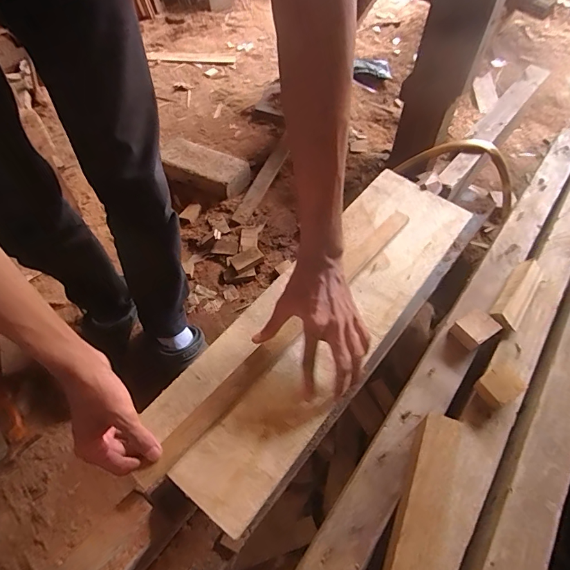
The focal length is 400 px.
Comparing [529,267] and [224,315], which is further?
[224,315]

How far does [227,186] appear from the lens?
1.25m

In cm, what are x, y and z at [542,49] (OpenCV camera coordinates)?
(136.9, -125.6, 211.4)

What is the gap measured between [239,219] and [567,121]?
1.64 m

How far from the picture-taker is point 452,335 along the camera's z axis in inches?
21.09

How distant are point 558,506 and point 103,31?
2.460 ft

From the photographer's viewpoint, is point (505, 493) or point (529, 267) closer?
point (505, 493)

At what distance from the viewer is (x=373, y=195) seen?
68.6 cm

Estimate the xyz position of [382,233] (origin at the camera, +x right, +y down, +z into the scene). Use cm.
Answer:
(15.4, -8.1, 62.8)

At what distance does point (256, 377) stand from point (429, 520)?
235mm

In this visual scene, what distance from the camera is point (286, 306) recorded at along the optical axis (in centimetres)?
48.3

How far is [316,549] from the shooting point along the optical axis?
0.40 m

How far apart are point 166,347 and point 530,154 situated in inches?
63.31

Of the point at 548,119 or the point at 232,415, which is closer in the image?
the point at 232,415

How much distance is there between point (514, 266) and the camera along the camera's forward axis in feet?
2.02

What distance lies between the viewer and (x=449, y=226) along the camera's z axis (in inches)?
25.59

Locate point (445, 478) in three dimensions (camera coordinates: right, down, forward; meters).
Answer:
(0.163, 0.198, 0.404)

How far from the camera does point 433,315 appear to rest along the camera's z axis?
3.526 feet

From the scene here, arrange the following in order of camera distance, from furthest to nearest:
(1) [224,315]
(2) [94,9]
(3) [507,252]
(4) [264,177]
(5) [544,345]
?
(4) [264,177]
(1) [224,315]
(3) [507,252]
(5) [544,345]
(2) [94,9]

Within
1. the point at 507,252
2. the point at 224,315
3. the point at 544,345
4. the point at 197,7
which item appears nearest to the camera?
the point at 544,345

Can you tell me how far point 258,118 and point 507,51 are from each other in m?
1.43

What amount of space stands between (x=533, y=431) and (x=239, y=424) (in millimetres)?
353

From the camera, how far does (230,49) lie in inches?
76.80
